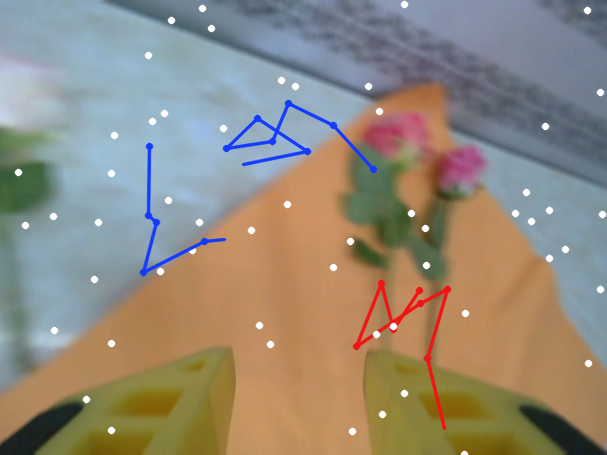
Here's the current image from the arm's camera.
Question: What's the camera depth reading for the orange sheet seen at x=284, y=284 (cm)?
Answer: 34.7

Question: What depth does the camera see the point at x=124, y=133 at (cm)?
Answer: 31.5

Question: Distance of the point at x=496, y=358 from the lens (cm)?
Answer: 44.3

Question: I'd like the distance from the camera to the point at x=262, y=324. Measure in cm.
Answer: 33.2

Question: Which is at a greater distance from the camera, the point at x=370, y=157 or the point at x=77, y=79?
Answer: point at x=370, y=157

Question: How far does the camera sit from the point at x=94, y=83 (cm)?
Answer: 31.2

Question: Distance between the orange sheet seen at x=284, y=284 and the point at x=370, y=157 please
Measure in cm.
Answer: 16.1

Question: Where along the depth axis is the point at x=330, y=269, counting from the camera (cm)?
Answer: 37.0

